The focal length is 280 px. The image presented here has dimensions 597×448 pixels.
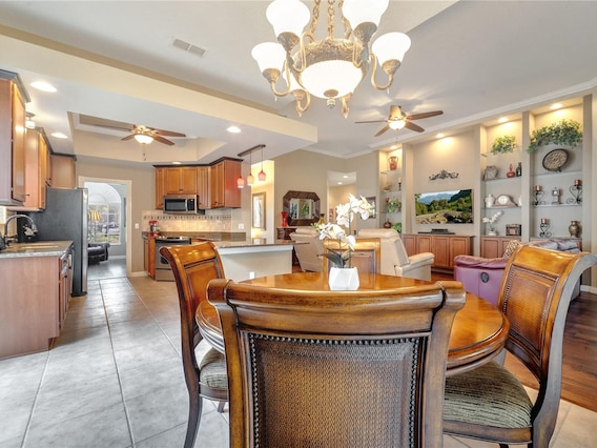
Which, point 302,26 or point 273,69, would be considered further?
point 273,69

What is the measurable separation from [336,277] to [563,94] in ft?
18.3

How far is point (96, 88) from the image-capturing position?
2.66 m

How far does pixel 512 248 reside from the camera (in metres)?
3.67

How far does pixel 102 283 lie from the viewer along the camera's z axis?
5.48 metres

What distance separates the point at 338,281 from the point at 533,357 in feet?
2.65

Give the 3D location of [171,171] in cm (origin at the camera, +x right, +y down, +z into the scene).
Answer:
(-280, -115, 630)

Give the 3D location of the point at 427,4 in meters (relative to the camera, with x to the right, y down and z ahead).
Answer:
(0.96, -1.64, 2.03)

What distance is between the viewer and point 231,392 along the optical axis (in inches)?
21.8

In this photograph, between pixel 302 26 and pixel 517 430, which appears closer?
pixel 517 430

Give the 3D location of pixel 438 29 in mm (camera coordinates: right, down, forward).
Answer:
(1450, -1997, 2800)

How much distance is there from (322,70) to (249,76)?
5.21 ft

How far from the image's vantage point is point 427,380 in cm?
49

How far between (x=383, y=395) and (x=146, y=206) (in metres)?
7.01

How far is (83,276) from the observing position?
14.8 ft

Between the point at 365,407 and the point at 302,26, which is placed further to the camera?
the point at 302,26

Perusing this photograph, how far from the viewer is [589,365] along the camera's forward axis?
2089 mm

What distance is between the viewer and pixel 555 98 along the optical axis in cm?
441

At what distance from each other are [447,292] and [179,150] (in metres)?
6.26

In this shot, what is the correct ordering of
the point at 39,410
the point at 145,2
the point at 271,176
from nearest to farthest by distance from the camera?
the point at 39,410 < the point at 145,2 < the point at 271,176

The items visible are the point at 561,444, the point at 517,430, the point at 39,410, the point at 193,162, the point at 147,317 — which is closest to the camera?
the point at 517,430

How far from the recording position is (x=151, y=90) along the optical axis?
9.53 feet

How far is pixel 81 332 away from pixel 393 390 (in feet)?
11.8
